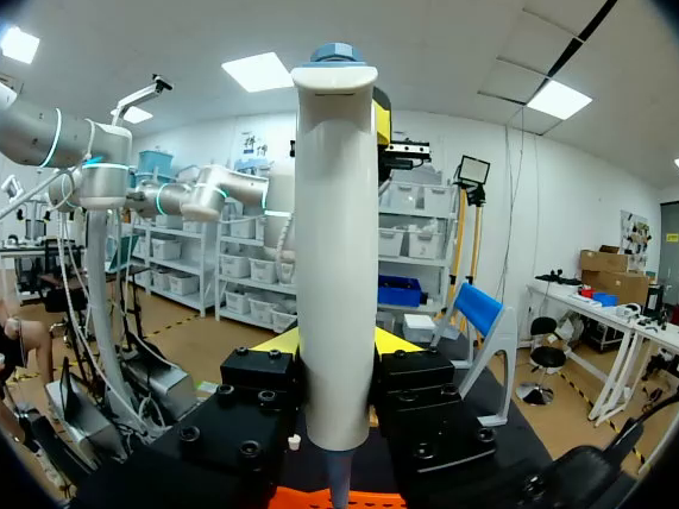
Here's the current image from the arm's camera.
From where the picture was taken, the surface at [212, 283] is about 2.85 meters away.
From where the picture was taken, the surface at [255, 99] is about 2.50 meters away.
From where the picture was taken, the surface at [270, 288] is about 2.40 meters away.
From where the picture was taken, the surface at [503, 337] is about 0.35 meters away.
